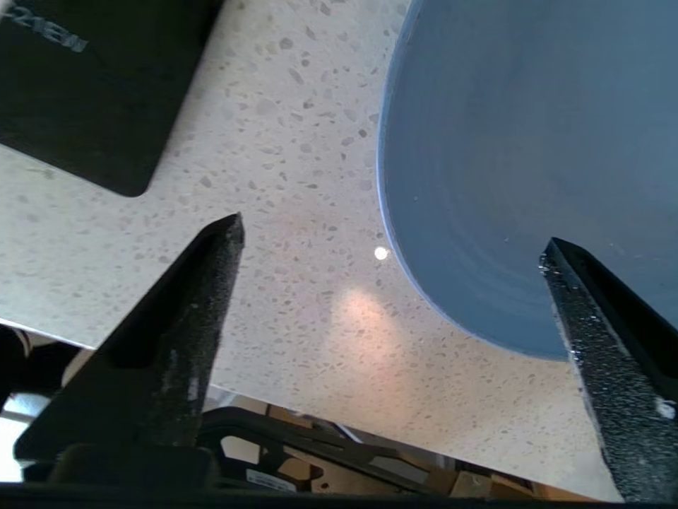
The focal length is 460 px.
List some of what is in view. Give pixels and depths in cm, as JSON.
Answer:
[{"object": "plate", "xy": [591, 162], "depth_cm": 16.4}]

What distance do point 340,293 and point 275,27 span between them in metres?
0.119

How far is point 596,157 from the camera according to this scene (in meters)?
0.163

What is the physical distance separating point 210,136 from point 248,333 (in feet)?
0.328

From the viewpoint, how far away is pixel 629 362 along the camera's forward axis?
7.8 centimetres

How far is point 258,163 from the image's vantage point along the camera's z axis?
0.589ft

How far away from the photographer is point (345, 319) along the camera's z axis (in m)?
0.232

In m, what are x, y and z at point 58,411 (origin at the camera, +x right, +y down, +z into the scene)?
(-0.040, 0.022, 0.066)

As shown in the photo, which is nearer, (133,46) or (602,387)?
(602,387)

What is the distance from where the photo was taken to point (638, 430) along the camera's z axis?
0.076 metres

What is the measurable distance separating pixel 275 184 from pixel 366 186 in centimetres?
3.7

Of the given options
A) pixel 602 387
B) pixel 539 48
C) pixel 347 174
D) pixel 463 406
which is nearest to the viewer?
pixel 602 387

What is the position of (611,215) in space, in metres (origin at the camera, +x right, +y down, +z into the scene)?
(0.108, -0.016, 0.179)

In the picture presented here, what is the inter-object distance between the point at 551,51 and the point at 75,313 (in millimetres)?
216

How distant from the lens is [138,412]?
66mm

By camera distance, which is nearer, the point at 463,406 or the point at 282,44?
the point at 282,44

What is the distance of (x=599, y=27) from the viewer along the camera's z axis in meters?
0.134

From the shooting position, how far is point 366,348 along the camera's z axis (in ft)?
0.801
